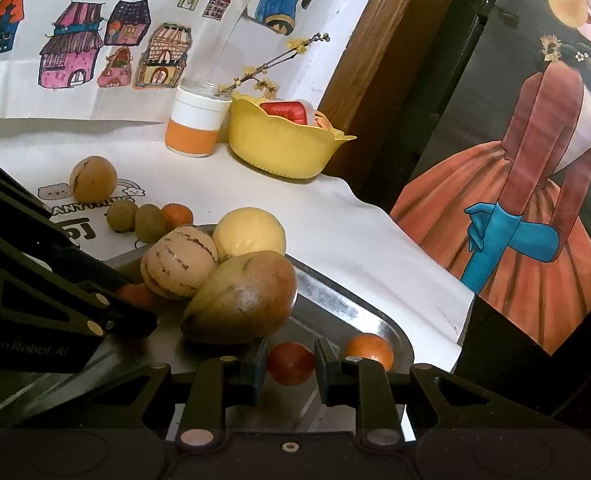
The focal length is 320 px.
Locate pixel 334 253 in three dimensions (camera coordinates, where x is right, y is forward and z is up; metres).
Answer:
(0.042, 0.345, -0.014)

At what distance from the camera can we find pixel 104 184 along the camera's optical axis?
237 mm

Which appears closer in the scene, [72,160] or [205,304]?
[205,304]

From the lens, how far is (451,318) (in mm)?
329

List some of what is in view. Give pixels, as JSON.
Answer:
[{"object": "small orange", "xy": [369, 351]}]

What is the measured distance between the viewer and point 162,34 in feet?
1.081

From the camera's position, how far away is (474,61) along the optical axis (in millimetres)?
567

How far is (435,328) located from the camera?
0.920 ft

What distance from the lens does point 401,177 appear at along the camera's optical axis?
28.82 inches

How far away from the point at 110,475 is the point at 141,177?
0.333 meters

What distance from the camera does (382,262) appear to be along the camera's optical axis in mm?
379

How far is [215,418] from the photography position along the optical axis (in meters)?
0.059

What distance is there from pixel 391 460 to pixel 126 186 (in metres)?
0.324

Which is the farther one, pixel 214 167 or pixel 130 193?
pixel 214 167

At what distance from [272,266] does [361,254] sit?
21.9 centimetres

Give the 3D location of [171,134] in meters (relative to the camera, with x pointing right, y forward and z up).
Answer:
(-0.173, 0.410, 0.152)

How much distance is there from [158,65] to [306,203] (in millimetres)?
285

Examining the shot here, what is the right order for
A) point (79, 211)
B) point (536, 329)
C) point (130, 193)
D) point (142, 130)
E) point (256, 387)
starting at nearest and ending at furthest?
1. point (256, 387)
2. point (79, 211)
3. point (130, 193)
4. point (142, 130)
5. point (536, 329)
